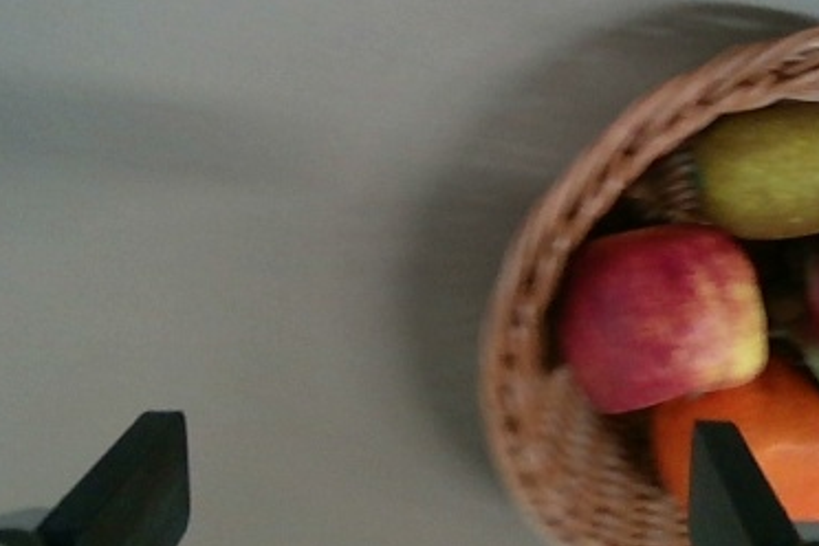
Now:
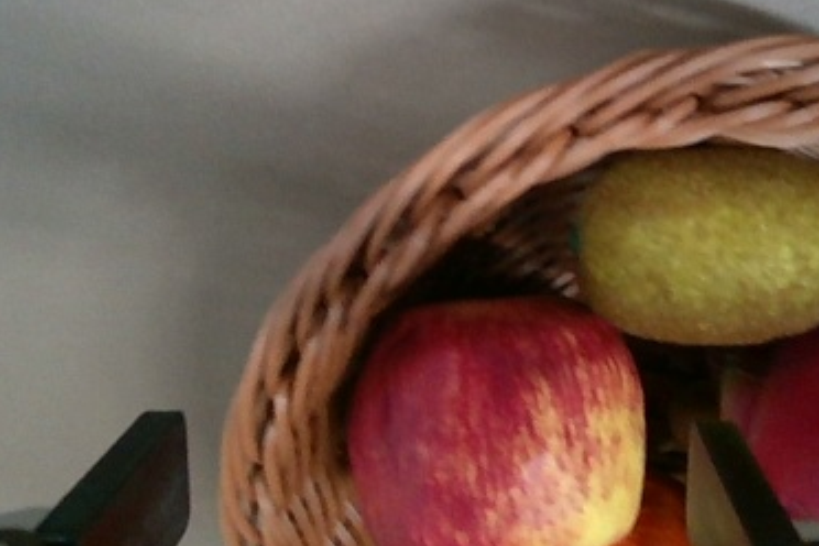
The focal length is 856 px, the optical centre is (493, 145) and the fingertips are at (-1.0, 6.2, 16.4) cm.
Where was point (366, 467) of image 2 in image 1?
[585, 343]
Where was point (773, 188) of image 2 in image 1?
out of view
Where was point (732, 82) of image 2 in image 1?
[793, 59]
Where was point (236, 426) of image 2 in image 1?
[496, 327]
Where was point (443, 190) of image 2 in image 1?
[624, 150]
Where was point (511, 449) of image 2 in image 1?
[685, 311]
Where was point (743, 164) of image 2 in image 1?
[804, 112]
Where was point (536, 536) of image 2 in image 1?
[710, 365]
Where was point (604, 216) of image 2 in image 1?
[720, 158]
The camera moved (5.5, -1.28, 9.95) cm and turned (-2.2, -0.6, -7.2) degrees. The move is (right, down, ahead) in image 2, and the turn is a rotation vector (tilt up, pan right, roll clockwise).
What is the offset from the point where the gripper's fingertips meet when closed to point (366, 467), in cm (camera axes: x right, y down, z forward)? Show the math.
Match in image 1: (585, 343)
Lens distortion: small
Without the rotation = (585, 343) rotated by (2.2, 0.6, 7.2) degrees = (570, 319)
Parallax in x = 570 - 366 = 204 px
Pixels from centre = 570 - 493 = 77 px
Depth = (focal length × move right - pixels from centre × move ahead) / parallax = (856 × 5.5 - 77 × 9.95) / 204 = (4708 - 766.15) / 204 = 3941.85 / 204 = 19.3 cm
Right of the camera = (x - centre x) × depth / focal length = (366 - 493) × 19.3 / 856 = -2.9 cm
Down from the camera = (y - centre y) × depth / focal length = (467 - 145) × 19.3 / 856 = 7.3 cm
Offset = (right, down, depth) - fingertips = (-2.9, 7.3, 19.3) - (-1.0, 6.2, 16.4) = (-1.9, 1.1, 2.9) cm
Between the fingers? no
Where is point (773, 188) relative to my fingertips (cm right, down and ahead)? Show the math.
Match in image 1: out of view, so can't triangulate
Estimated depth ≈ 18.4 cm
Right of the camera = (x - centre x) × depth / focal length = (773 - 493) × 18.4 / 856 = 6.0 cm
Down from the camera = (y - centre y) × depth / focal length = (188 - 145) × 18.4 / 856 = 0.9 cm
Offset = (right, down, depth) - fingertips = (6.0, 0.9, 18.4) - (-1.0, 6.2, 16.4) = (7.0, -5.3, 2.0) cm
Between the fingers? no
